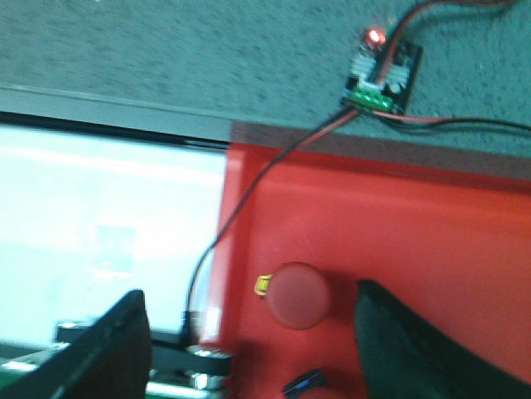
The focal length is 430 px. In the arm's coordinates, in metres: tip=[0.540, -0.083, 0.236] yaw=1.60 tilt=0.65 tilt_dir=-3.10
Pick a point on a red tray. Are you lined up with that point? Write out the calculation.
Red tray: at (391, 238)
Going straight down, the gripper lands at: (260, 326)
Offset right in the picture ≈ 0.099 m
Offset up in the picture ≈ 0.061 m
Picture right, in the arm's axes = (cos(yaw), sin(yaw)) = (cos(1.60), sin(1.60)) = (-0.029, 1.000)
Picture up, in the arm's axes = (-sin(yaw), cos(yaw)) = (-1.000, -0.029)
Move = offset right × picture right + offset up × picture up = 0.099 × (-0.029, 1.000) + 0.061 × (-1.000, -0.029) = (-0.064, 0.097) m
Goal = tip + move = (0.540, -0.083) + (-0.064, 0.097) = (0.476, 0.014) m
Length of the move = √((-0.064)² + 0.097²) = 0.116 m
Lined up (within 0.02 m)? 0.116 ≥ 0.02, so no
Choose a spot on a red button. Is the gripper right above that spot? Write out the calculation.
Red button: at (298, 294)
Going straight down, the gripper lands at: (260, 326)
Offset right in the picture ≈ 0.022 m
Offset up in the picture ≈ 0.016 m
Picture right, in the arm's axes = (cos(yaw), sin(yaw)) = (cos(1.60), sin(1.60)) = (-0.029, 1.000)
Picture up, in the arm's axes = (-sin(yaw), cos(yaw)) = (-1.000, -0.029)
Move = offset right × picture right + offset up × picture up = 0.022 × (-0.029, 1.000) + 0.016 × (-1.000, -0.029) = (-0.017, 0.022) m
Goal = tip + move = (0.540, -0.083) + (-0.017, 0.022) = (0.523, -0.061) m
Length of the move = √((-0.017)² + 0.022²) = 0.028 m
Lined up (within 0.02 m)? 0.028 ≥ 0.02, so no
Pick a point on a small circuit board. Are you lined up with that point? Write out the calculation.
Small circuit board: at (382, 76)
Going straight down, the gripper lands at: (260, 326)
Offset right in the picture ≈ 0.069 m
Offset up in the picture ≈ 0.128 m
Picture right, in the arm's axes = (cos(yaw), sin(yaw)) = (cos(1.60), sin(1.60)) = (-0.029, 1.000)
Picture up, in the arm's axes = (-sin(yaw), cos(yaw)) = (-1.000, -0.029)
Move = offset right × picture right + offset up × picture up = 0.069 × (-0.029, 1.000) + 0.128 × (-1.000, -0.029) = (-0.130, 0.065) m
Goal = tip + move = (0.540, -0.083) + (-0.130, 0.065) = (0.410, -0.018) m
Length of the move = √((-0.130)² + 0.065²) = 0.145 m
Lined up (within 0.02 m)? 0.145 ≥ 0.02, so no
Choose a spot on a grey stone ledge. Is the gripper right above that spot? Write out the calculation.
Grey stone ledge: at (145, 44)
Going straight down, the gripper lands at: (260, 326)
Offset right in the picture ≈ -0.064 m
Offset up in the picture ≈ 0.161 m
Picture right, in the arm's axes = (cos(yaw), sin(yaw)) = (cos(1.60), sin(1.60)) = (-0.029, 1.000)
Picture up, in the arm's axes = (-sin(yaw), cos(yaw)) = (-1.000, -0.029)
Move = offset right × picture right + offset up × picture up = -0.064 × (-0.029, 1.000) + 0.161 × (-1.000, -0.029) = (-0.159, -0.069) m
Goal = tip + move = (0.540, -0.083) + (-0.159, -0.069) = (0.381, -0.152) m
Length of the move = √((-0.159)² + (-0.069)²) = 0.173 m
Lined up (within 0.02 m)? 0.173 ≥ 0.02, so no
